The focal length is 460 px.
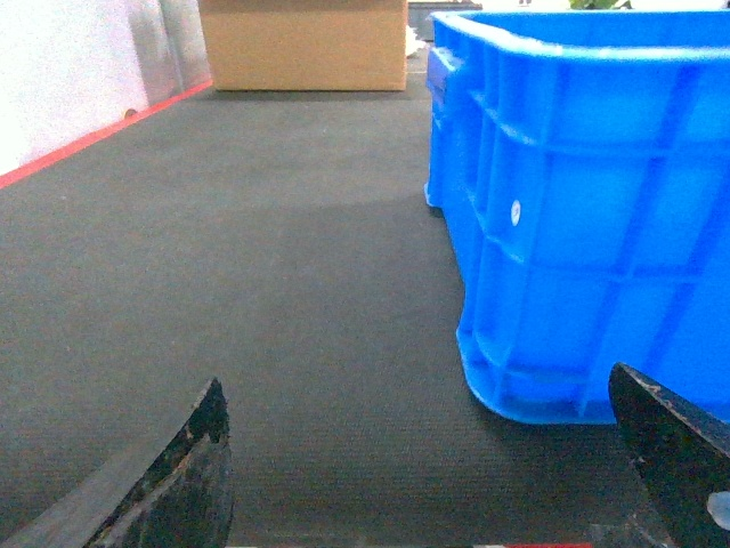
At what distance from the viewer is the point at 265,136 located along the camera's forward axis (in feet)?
2.444

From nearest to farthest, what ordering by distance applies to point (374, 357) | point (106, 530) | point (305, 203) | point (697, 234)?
point (106, 530) → point (697, 234) → point (374, 357) → point (305, 203)

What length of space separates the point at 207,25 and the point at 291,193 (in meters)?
0.735

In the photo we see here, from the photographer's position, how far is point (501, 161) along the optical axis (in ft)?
0.608

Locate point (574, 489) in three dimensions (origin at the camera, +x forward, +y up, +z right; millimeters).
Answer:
(215, -96, 93)

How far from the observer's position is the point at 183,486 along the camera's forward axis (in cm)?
7.5

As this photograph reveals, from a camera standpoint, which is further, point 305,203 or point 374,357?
point 305,203

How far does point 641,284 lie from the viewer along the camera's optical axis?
0.603ft

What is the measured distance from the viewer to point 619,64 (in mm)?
139

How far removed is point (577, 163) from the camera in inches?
6.34

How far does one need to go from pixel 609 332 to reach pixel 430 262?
193mm

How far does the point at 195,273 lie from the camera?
36.8 cm

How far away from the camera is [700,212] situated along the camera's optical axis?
16.6 centimetres

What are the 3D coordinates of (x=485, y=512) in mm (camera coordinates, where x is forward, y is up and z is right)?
(211, -105, 51)

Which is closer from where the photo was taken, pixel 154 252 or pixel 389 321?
pixel 389 321

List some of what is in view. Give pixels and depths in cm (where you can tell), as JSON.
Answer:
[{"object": "cardboard carton", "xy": [302, 47]}, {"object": "dark grey mat", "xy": [252, 287], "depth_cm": 35.0}]

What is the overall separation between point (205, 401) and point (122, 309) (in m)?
0.279

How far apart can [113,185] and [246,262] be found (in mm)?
286
